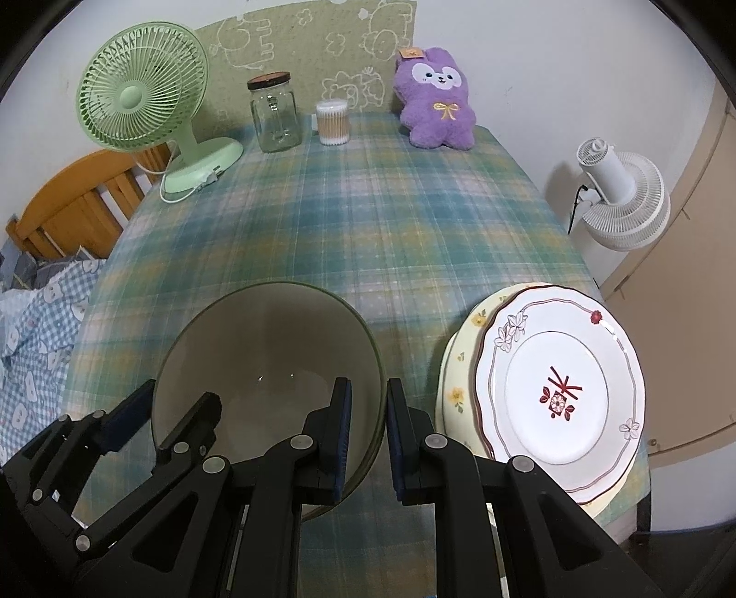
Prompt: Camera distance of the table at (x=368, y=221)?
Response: Approx. 31.6 cm

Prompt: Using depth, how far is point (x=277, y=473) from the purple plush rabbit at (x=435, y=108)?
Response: Approx. 50.0 cm

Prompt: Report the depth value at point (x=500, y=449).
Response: Approx. 14.9 cm

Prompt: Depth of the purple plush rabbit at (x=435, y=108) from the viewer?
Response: Approx. 36.2 cm

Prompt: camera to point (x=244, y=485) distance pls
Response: Approx. 6.4 cm

